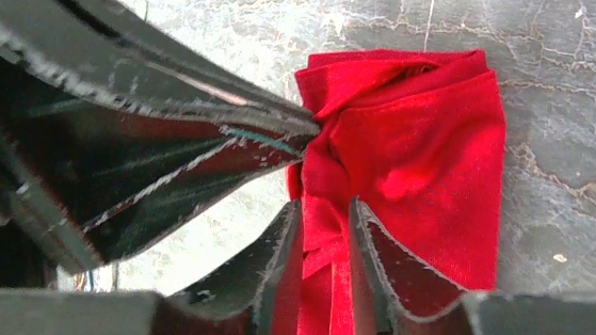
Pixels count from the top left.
* **the cloth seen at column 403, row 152 L-R distance from jaws:** 2.6 cm to the right.
* **fingertip plane to the cloth:** 1.7 cm.
